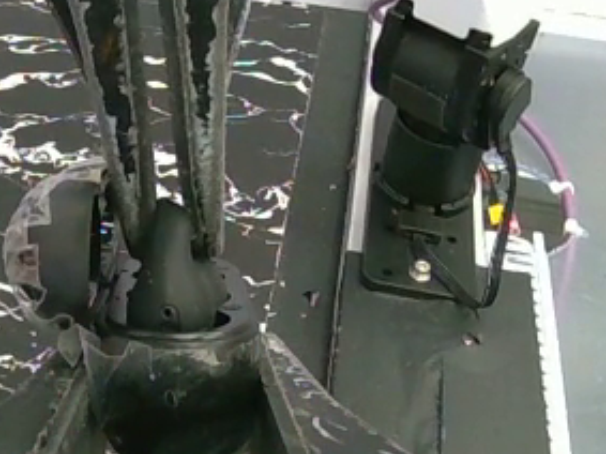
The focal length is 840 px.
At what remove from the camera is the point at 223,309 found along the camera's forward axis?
0.124 metres

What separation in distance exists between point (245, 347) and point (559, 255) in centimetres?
48.9

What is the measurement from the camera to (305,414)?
4.15 inches

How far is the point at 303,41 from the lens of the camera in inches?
28.91

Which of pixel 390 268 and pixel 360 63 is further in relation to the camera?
pixel 360 63

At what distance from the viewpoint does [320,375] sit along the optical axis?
483 millimetres

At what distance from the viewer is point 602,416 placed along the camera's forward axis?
19.12 inches

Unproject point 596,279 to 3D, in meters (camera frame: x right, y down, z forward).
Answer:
(0.186, 0.034, 0.564)

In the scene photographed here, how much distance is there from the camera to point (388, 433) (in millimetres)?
456

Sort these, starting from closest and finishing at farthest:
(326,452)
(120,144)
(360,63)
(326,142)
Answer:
(326,452) < (120,144) < (326,142) < (360,63)

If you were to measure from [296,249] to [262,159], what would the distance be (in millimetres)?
89

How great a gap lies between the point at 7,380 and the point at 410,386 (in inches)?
8.86

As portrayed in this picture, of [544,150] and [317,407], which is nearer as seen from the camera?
[317,407]

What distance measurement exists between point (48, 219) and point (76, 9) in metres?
0.028

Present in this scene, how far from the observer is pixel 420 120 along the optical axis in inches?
20.64

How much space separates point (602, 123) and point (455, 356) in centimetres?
28.9

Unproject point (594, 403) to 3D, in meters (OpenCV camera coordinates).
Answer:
(0.161, 0.099, 0.491)

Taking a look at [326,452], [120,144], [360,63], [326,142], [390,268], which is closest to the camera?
[326,452]

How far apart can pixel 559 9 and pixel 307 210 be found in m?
0.384

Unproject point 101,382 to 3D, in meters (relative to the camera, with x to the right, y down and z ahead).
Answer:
(-0.028, 0.021, 0.111)

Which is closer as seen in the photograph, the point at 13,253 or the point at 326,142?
the point at 13,253

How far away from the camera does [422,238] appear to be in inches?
21.79

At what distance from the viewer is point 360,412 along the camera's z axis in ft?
1.520
